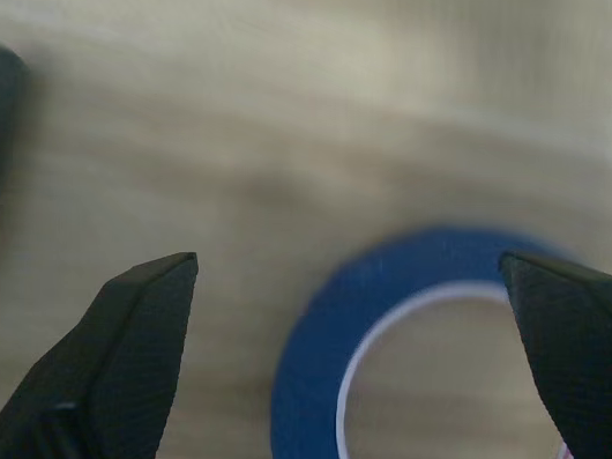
Comparing how far the spot at pixel [602, 226] and the spot at pixel [154, 452] are from the camera, the nearer is the spot at pixel [154, 452].
